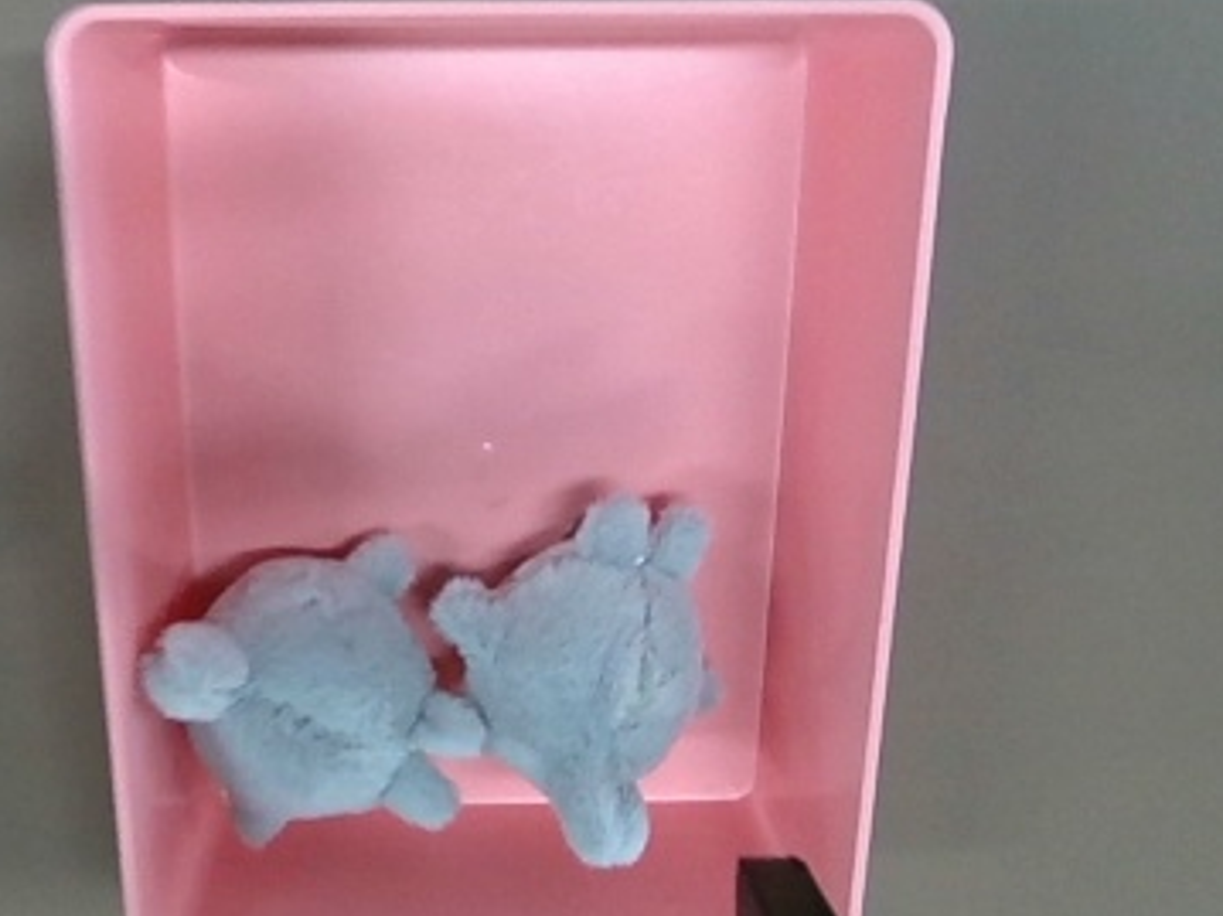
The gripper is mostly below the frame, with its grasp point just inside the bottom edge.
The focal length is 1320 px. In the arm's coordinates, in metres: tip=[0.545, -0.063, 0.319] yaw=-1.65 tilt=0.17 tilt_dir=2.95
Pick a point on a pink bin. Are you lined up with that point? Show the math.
Pink bin: at (430, 270)
Where the gripper would land: (410, 323)
Gap right in the picture ~ 0.007 m
Gap up in the picture ~ 0.020 m
Picture right, in the arm's axes = (cos(yaw), sin(yaw)) = (cos(-1.65), sin(-1.65)) = (-0.079, -0.997)
Picture up, in the arm's axes = (-sin(yaw), cos(yaw)) = (0.997, -0.079)
Move = gap right * picture right + gap up * picture up = 0.007 * (-0.079, -0.997) + 0.020 * (0.997, -0.079) = (0.019, -0.009) m
Target = tip + move = (0.545, -0.063) + (0.019, -0.009) = (0.564, -0.072) m
Length of the move = sqrt(0.019**2 + (-0.009)**2) = 0.021 m
Lined up (within 0.02 m)? 0.021 >= 0.02, so no
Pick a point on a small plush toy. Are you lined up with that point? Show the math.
Small plush toy: at (301, 686)
Where the gripper would land: (410, 323)
Gap right in the picture ~ -0.037 m
Gap up in the picture ~ -0.108 m
Picture right, in the arm's axes = (cos(yaw), sin(yaw)) = (cos(-1.65), sin(-1.65)) = (-0.079, -0.997)
Picture up, in the arm's axes = (-sin(yaw), cos(yaw)) = (0.997, -0.079)
Move = gap right * picture right + gap up * picture up = -0.037 * (-0.079, -0.997) + (-0.108) * (0.997, -0.079) = (-0.105, 0.045) m
Target = tip + move = (0.545, -0.063) + (-0.105, 0.045) = (0.440, -0.018) m
Length of the move = sqrt((-0.105)**2 + 0.045**2) = 0.114 m
Lined up (within 0.02 m)? 0.114 >= 0.02, so no
